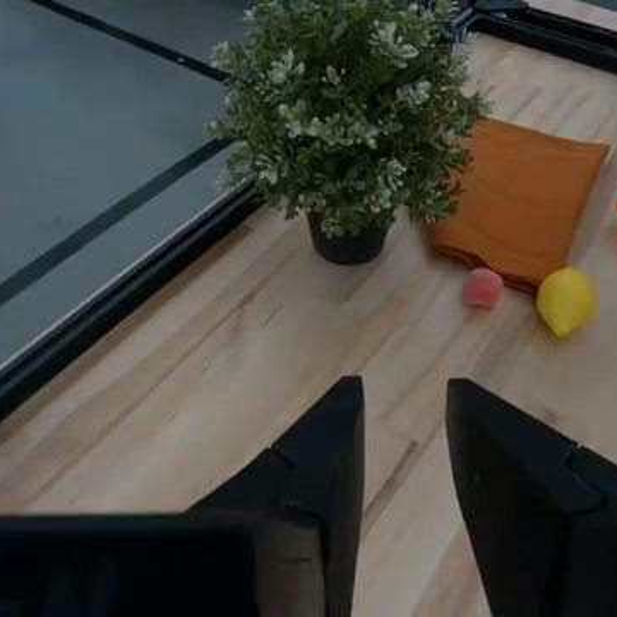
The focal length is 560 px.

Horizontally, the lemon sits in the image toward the right.
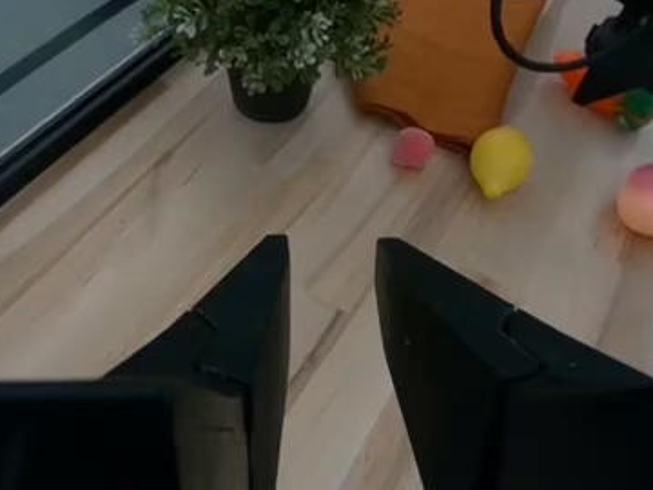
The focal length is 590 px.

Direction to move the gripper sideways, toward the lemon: right.
